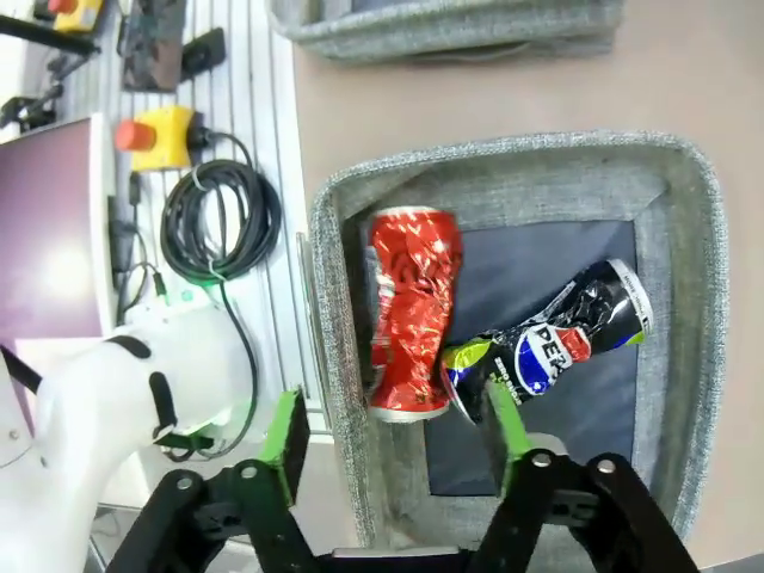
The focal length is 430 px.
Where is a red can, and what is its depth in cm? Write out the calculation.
Position in the image: (408, 313)
Edges: (415, 420), (417, 207)
Size in pixels = √((417 - 415)² + (420 - 207)²) = 213 px
Actual size ≈ 12.4 cm
Depth = focal length · actual size / size in pixels = 430 · 12.4 / 213 = 25.0 cm
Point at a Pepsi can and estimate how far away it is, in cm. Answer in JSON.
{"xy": [555, 344], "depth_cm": 23.8}
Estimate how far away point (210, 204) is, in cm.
48.7
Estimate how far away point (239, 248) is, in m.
0.471
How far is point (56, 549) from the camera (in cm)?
24.2
